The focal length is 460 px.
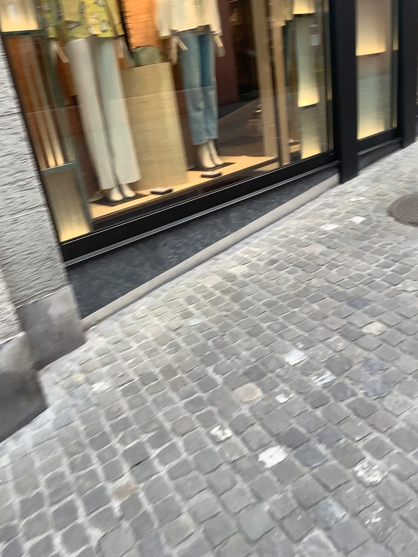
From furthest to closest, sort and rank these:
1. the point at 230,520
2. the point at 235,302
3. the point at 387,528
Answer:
the point at 235,302
the point at 230,520
the point at 387,528

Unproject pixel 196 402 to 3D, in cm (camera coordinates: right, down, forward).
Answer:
(-5, 57, 202)

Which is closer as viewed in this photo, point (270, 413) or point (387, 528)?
point (387, 528)

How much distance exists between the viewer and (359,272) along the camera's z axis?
2721mm

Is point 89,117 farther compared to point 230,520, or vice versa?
point 89,117

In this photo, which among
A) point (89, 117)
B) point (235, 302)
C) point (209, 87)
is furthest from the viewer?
point (209, 87)

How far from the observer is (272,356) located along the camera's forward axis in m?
2.20

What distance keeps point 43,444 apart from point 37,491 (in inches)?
9.4

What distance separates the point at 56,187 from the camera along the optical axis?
236cm

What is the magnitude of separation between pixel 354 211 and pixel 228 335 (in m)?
1.72

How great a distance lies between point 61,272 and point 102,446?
3.11 feet

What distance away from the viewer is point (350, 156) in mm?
4047

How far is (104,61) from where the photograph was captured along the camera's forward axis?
304 cm

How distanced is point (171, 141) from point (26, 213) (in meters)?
1.53

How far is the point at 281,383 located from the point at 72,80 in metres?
2.27

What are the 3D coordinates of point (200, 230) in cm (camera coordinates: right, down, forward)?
(-5, -28, 315)

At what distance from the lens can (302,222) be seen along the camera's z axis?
3531 mm

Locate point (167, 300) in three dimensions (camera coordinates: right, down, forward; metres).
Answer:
(-0.25, 0.17, 2.85)

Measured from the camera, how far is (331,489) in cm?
153

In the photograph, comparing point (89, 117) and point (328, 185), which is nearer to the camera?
point (89, 117)

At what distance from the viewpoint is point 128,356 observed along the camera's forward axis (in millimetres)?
2412

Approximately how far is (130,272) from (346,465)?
67.5 inches

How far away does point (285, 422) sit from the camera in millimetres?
1826
